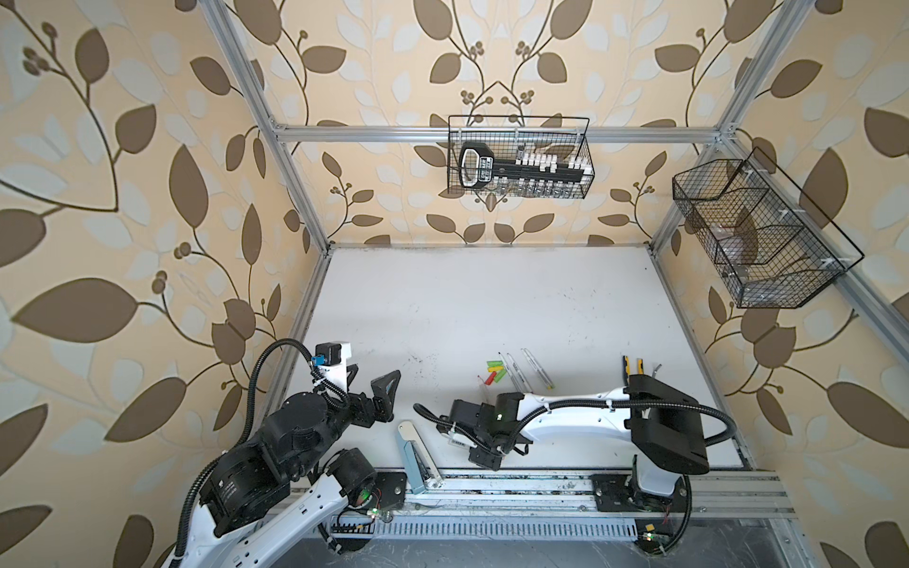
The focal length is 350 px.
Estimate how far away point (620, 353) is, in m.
0.96
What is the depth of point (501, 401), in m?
0.61
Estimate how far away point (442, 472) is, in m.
0.81
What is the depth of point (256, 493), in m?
0.42
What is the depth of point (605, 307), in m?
1.07
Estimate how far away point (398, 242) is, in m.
1.28
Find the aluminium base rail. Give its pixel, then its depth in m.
(437, 504), 0.737 m
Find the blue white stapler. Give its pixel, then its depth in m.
(423, 474), 0.753 m
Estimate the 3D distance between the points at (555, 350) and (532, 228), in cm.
45.5
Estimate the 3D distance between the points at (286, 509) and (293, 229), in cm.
79.0
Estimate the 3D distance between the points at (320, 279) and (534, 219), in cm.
76.1
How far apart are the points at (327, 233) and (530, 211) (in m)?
0.73
